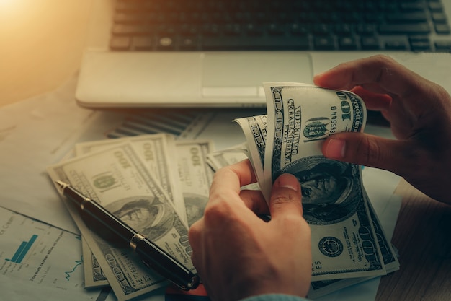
Report the longest visible dimension of the laptop touchpad area.

Around 9.3 cm

Kindly provide the distance between the black pen seen at (135,241) and the laptop touchpad area seen at (251,73).

Around 17.6 cm

Which of the black pen and the laptop touchpad area is at the greater distance from the camera?

The laptop touchpad area

open gripper how much for the black pen?

Around 1.1 cm

Length of the black pen (longest side)?

Around 12.4 cm

